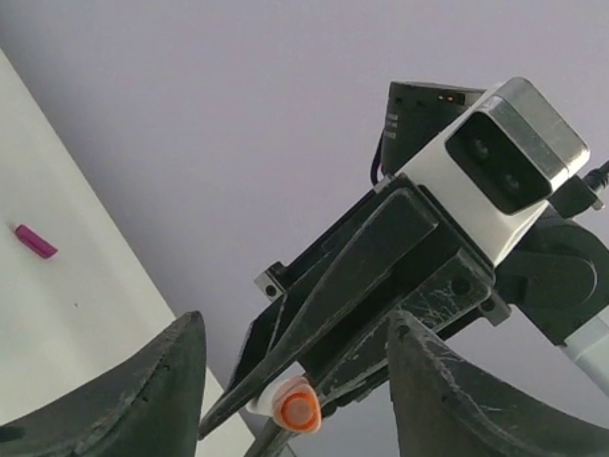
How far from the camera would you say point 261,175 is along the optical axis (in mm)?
736

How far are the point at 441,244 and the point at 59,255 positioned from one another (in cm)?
45.1

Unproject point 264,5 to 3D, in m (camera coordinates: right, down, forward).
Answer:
(-0.050, -0.276, 0.725)

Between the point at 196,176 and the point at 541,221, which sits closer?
the point at 541,221

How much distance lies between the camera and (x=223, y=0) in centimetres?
73.3

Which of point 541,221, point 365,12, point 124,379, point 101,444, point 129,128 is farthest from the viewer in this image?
point 129,128

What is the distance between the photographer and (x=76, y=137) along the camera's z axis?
2.527 feet

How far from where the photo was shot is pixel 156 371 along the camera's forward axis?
0.10m

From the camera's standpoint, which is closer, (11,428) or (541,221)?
(11,428)

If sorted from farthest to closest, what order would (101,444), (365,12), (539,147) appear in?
(365,12), (539,147), (101,444)

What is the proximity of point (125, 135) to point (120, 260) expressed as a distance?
18.8cm

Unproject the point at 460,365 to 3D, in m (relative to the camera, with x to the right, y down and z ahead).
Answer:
(0.029, 0.026, 0.106)

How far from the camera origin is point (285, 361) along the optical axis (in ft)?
0.70

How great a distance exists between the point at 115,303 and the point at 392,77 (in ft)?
1.36

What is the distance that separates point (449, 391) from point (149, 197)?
0.71 meters

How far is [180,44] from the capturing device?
0.74m

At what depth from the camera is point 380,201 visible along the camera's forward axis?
0.790ft

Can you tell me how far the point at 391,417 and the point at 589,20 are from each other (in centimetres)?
53.2

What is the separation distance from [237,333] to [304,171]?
0.753 ft

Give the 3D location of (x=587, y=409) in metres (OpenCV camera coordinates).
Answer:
(0.338, 0.217, 0.673)

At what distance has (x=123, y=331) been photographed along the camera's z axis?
0.58 meters

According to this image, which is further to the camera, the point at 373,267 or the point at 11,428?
the point at 373,267

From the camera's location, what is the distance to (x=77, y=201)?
2.169 ft
